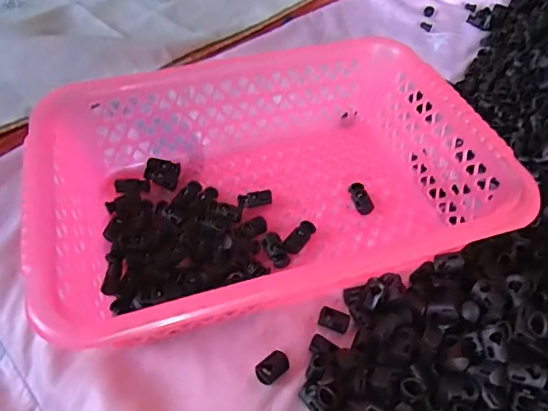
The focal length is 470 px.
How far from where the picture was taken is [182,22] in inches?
22.06

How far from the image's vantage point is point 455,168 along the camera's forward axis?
0.349 metres

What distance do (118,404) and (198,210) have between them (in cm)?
14.7

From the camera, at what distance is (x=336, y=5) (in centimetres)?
60.3

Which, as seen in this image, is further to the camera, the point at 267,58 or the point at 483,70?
the point at 483,70

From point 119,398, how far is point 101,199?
164 mm

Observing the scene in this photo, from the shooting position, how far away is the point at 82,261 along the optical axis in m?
0.298

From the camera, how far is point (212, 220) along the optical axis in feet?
1.160

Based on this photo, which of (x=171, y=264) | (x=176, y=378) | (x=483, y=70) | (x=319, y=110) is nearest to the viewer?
(x=176, y=378)

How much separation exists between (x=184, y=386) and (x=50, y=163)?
173mm

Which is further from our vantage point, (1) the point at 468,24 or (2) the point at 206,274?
(1) the point at 468,24

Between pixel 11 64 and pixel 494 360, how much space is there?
1.653ft

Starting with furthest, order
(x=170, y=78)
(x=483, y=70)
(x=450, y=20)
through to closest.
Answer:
(x=450, y=20)
(x=483, y=70)
(x=170, y=78)

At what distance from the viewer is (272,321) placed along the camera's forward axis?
12.28 inches

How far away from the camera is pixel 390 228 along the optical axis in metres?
0.368

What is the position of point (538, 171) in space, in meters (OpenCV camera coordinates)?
(0.214, -0.027, 0.378)

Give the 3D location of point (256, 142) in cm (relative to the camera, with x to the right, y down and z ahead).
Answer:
(-1.6, -5.7, 42.0)

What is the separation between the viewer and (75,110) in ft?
1.141

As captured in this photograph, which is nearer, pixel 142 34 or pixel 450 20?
pixel 142 34

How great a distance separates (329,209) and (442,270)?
0.102 meters

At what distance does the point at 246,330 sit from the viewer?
1.015ft

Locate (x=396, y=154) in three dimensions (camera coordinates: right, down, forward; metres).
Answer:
(0.107, -0.045, 0.409)

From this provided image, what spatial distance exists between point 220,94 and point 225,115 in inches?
0.77
